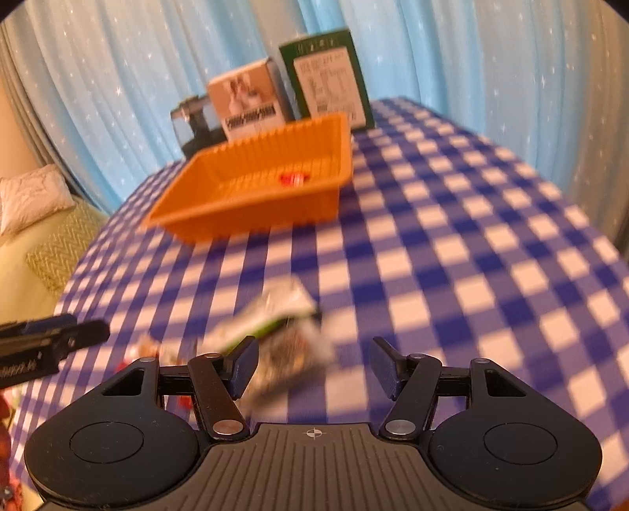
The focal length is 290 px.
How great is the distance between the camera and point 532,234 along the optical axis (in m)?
0.228

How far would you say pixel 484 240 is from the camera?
0.796 feet

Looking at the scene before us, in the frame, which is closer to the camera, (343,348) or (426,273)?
(343,348)

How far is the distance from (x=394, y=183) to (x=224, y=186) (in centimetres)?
28.9

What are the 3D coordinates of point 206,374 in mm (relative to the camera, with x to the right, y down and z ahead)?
(-32, 30, 80)

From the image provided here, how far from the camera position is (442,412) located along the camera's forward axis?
0.459 feet

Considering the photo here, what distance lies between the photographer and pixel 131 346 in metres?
0.275

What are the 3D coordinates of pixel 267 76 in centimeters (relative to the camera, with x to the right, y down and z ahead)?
(-9.2, -38.2, 47.7)

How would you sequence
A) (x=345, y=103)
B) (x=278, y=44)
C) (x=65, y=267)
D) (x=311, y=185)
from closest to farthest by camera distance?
1. (x=311, y=185)
2. (x=345, y=103)
3. (x=278, y=44)
4. (x=65, y=267)

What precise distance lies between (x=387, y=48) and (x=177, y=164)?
655mm

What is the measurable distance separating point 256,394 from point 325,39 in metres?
0.510

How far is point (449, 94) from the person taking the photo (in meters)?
0.662

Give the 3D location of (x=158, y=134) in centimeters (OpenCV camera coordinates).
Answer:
(-60.0, -52.7, 92.2)

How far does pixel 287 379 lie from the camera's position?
0.606ft

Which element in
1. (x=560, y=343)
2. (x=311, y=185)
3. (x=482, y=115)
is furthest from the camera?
(x=482, y=115)

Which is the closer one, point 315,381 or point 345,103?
point 315,381

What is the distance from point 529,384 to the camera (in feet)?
0.474

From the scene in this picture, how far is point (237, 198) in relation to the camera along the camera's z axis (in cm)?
29.8

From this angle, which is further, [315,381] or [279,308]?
[279,308]

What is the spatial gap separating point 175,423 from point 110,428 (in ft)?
0.053

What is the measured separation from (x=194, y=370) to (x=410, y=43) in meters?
0.839

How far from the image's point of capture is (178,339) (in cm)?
26.4

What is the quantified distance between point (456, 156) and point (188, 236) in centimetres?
38.6
